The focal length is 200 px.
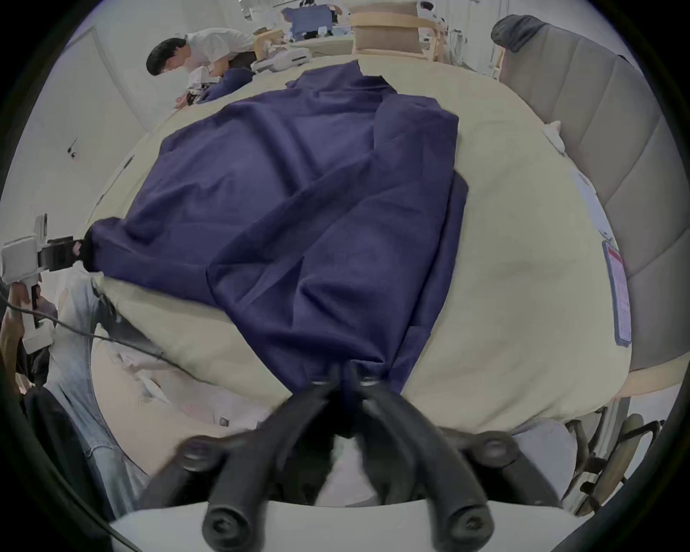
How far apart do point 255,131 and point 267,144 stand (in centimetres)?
5.1

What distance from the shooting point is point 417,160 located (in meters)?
0.18

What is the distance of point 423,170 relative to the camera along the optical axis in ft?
0.58

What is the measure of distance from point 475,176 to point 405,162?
104 millimetres

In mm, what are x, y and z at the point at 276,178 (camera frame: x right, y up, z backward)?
(-79, 113, -211)

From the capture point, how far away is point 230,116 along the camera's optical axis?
0.26m

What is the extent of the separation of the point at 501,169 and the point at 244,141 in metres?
0.36

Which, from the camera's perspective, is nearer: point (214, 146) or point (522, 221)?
point (522, 221)

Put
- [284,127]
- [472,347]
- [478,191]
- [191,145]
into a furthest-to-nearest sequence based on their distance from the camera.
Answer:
[191,145] → [284,127] → [478,191] → [472,347]

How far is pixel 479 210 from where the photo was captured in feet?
0.63

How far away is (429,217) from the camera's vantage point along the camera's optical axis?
0.17m

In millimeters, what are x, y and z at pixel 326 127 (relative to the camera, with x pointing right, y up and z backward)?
(-25, 195, -221)

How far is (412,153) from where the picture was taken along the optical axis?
0.580 ft

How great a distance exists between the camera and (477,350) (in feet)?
0.55

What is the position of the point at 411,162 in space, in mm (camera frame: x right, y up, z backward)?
(66, 113, -176)

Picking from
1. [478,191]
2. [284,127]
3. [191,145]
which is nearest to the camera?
[478,191]

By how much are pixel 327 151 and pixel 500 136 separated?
301 mm

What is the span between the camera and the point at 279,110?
0.793 feet

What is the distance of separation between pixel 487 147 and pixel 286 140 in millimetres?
285

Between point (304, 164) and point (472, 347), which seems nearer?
point (472, 347)

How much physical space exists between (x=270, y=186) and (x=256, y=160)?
0.176 ft

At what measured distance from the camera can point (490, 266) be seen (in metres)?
0.18
